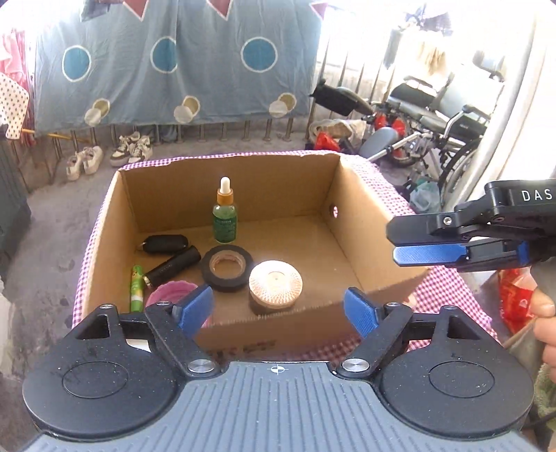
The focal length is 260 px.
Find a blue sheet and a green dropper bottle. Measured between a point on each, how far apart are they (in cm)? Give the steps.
Blue sheet: at (143, 62), depth ~ 102.0 cm
Green dropper bottle: at (225, 212), depth ~ 31.6 cm
Gap across the image ~ 106.6 cm
Depth gap = 102.0 - 31.6 = 70.4 cm
Straight-line distance = sqrt(gap across the image**2 + depth gap**2) = sqrt(106.6**2 + 70.4**2) = 127.7 cm
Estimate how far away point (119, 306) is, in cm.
21.6
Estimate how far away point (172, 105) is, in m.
1.255
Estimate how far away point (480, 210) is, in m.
0.099
